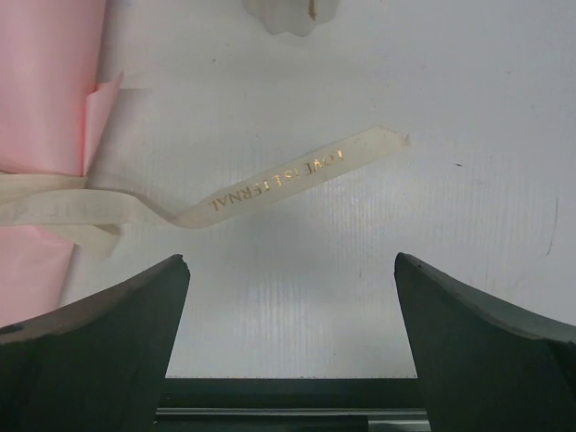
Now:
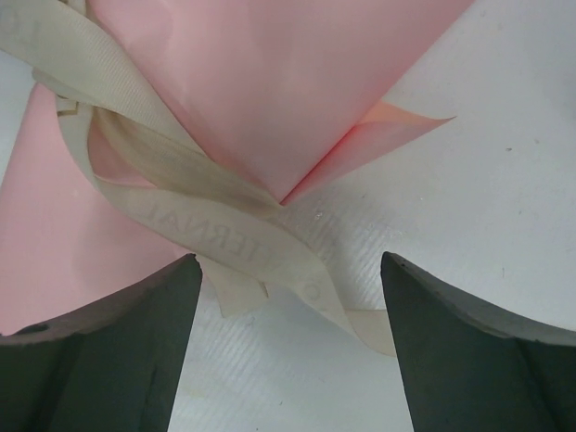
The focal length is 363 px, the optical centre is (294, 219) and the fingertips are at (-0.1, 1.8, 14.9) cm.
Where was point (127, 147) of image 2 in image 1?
out of view
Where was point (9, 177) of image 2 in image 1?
out of view
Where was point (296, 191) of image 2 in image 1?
[83, 164]
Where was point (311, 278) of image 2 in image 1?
[133, 208]
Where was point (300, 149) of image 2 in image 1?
[62, 139]
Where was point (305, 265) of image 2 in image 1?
[124, 202]
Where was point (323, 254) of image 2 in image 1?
[129, 190]
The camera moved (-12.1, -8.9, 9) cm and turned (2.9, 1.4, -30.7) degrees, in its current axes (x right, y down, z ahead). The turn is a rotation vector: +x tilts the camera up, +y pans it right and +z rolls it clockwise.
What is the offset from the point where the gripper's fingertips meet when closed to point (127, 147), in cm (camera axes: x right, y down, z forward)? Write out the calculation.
In image 1: out of view, so can't triangulate
Depth ≈ 14.3 cm
Right of the camera = (x - centre x) × depth / focal length = (127 - 294) × 14.3 / 363 = -6.6 cm
Down from the camera = (y - centre y) × depth / focal length = (147 - 219) × 14.3 / 363 = -2.8 cm
From the fingertips = (right, down, depth) - fingertips = (-6.6, -2.8, 14.3) - (-0.1, 1.8, 14.9) = (-6.5, -4.6, -0.6) cm
Between the fingers? no
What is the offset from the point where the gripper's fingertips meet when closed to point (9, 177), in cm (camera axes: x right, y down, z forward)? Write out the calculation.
In image 1: out of view, so can't triangulate
Depth ≈ 15.2 cm
Right of the camera ≈ -12.1 cm
Down from the camera ≈ -1.8 cm
From the fingertips = (right, down, depth) - fingertips = (-12.1, -1.8, 15.2) - (-0.1, 1.8, 14.9) = (-12.0, -3.6, 0.3) cm
Between the fingers? no
